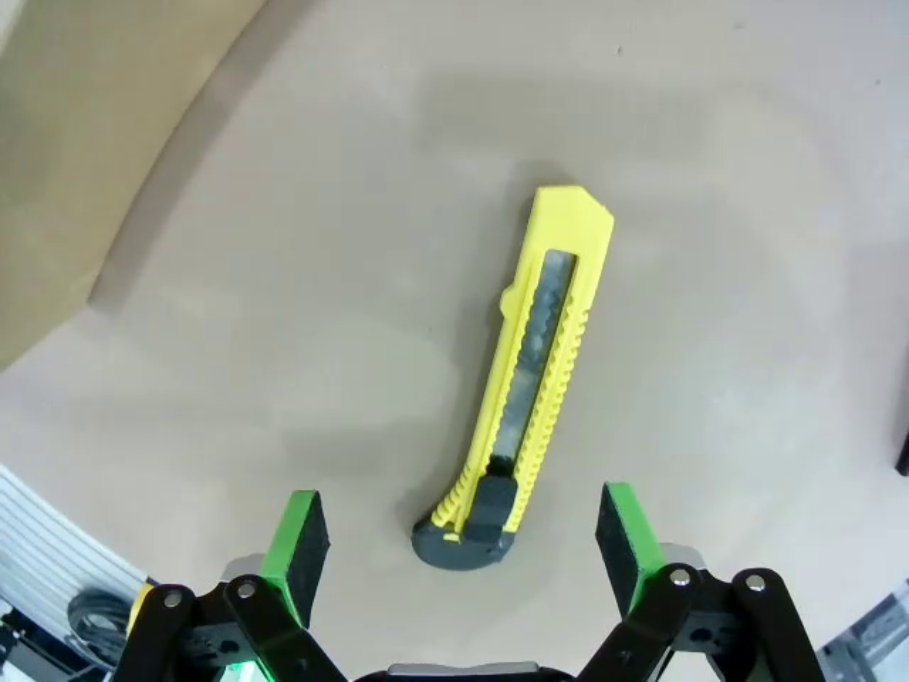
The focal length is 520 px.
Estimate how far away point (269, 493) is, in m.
0.18
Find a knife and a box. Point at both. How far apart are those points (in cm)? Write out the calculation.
Knife: at (536, 381), depth: about 15.7 cm
Box: at (64, 158), depth: about 8.2 cm
Offset across the image: about 12.0 cm
Depth offset = 15.7 - 8.2 = 7.5 cm
Distance = sqrt(offset across the image^2 + depth offset^2) = sqrt(12.0^2 + 7.5^2) = 14.2 cm
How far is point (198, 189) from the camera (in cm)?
13.2
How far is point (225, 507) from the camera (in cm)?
18.9
